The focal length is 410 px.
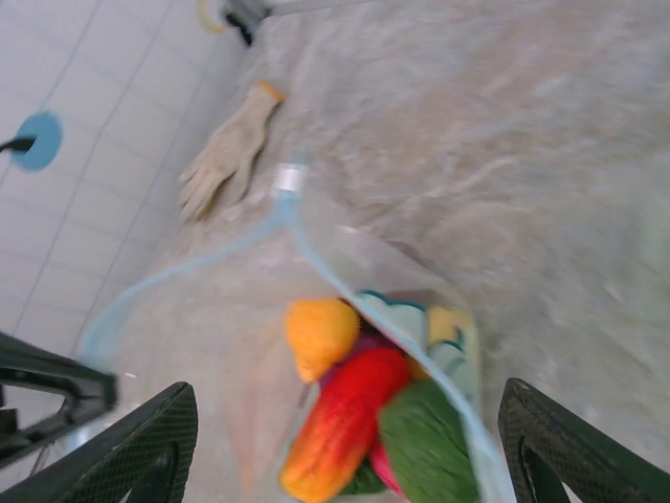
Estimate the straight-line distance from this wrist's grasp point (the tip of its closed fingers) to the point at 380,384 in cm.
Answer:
18.7

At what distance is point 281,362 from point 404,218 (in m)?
0.20

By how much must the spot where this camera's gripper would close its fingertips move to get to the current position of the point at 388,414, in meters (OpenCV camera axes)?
(0.027, 0.059, 0.142)

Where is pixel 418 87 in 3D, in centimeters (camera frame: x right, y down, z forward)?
(8.8, -18.2, 45.1)

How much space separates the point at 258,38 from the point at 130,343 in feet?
1.75

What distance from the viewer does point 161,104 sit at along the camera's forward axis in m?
0.66

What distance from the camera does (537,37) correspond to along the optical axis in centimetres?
38.6

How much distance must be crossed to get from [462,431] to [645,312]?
0.536 ft

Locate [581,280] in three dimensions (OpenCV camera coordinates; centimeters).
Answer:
(18.1, 2.1, 30.3)

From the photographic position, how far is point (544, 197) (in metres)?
0.34

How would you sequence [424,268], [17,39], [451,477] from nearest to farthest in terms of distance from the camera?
1. [451,477]
2. [424,268]
3. [17,39]

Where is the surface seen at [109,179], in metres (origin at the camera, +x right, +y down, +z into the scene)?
(-0.357, -0.113, 0.633)

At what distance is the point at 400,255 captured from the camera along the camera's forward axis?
0.40m

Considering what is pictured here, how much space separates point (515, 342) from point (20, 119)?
647 mm

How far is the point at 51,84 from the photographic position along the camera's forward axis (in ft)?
1.80

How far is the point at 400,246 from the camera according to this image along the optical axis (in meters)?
0.40

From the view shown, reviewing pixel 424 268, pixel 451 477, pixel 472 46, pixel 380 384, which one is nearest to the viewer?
pixel 451 477

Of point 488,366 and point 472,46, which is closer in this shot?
point 488,366

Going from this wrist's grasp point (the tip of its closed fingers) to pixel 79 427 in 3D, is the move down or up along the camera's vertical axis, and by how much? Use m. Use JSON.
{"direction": "down", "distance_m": 0.033}

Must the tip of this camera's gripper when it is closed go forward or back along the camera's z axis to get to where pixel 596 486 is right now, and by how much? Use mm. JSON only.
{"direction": "back", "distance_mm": 36}

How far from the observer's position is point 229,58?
0.73 meters

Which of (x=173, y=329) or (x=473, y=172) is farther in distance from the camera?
(x=173, y=329)

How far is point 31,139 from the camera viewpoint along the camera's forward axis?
0.55m

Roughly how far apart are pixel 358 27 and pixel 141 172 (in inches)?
15.99

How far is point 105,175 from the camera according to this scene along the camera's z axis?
62.7cm

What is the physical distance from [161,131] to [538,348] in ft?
2.09

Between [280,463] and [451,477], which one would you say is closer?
[451,477]
